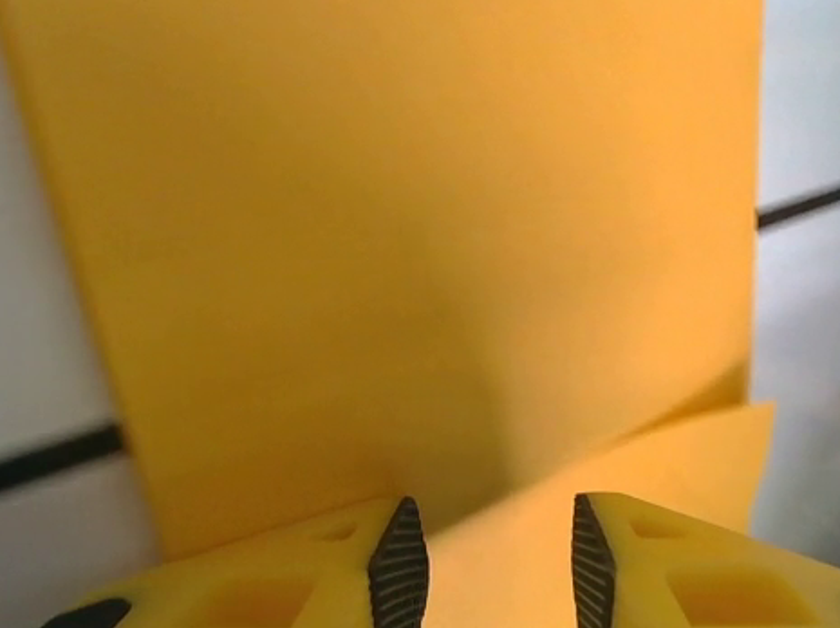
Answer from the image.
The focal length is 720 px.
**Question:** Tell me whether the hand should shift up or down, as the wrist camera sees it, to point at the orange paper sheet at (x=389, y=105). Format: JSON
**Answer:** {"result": "up"}

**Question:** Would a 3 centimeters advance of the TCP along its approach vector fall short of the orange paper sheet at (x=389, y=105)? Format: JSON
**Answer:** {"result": false}

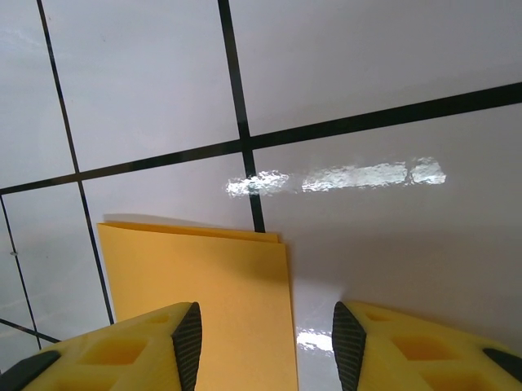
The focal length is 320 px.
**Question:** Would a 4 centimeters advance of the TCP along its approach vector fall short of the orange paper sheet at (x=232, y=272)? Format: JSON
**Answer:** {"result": false}

